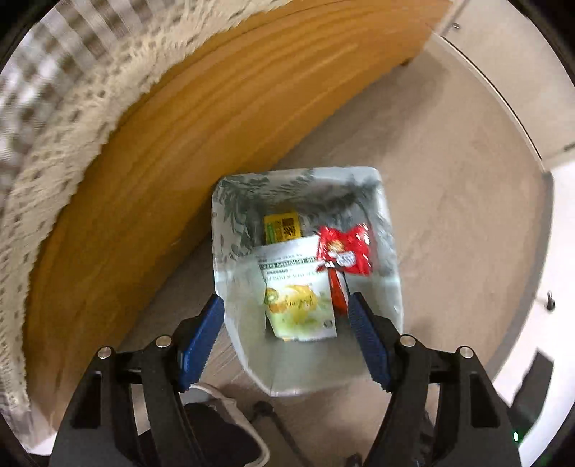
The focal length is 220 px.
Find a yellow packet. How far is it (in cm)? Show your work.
Pixel: (282, 228)
Edges: (264, 230), (300, 225)
Apparent size = √((300 − 264)² + (230 − 225)²) = 36 px
Real size ≈ 6.0 cm
Distance from the camera = focal length × real size / apparent size = 220 × 6.0 / 36 = 36.7 cm
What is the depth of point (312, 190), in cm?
26.3
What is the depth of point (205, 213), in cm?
27.9
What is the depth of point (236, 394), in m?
0.392
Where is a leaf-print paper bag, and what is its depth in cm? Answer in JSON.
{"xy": [216, 230], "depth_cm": 23.1}
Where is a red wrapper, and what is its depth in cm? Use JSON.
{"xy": [345, 250], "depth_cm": 30.7}
